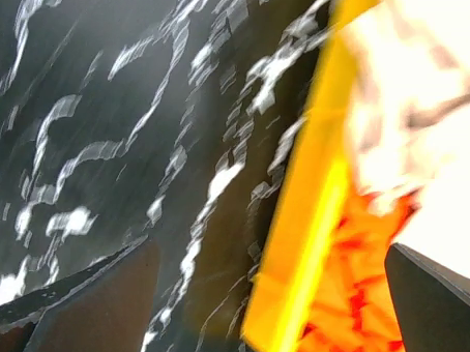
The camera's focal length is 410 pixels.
**In image terms, is the yellow bin at (300, 247) left of the end effector?**
nope

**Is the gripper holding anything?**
Nothing can be seen held between the gripper's fingers, though the right one is close to the pale material.

**Where is the point at (362, 310) left-right relative to the gripper fingers, and how far in inches? Tell me briefly.**
Maybe 2.8 inches right.

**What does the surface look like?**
It is dark and glossy with white marble-like veins.

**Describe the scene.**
A blurry view looks down at a dark surface with white marble-like veins. On the right is the edge of a yellow-orange container with something bright orange-red and crumpled and something pale inside or over it. Parts of two dark gripper fingers show at the lower corners.

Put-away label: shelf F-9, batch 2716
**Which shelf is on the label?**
Shelf F-9

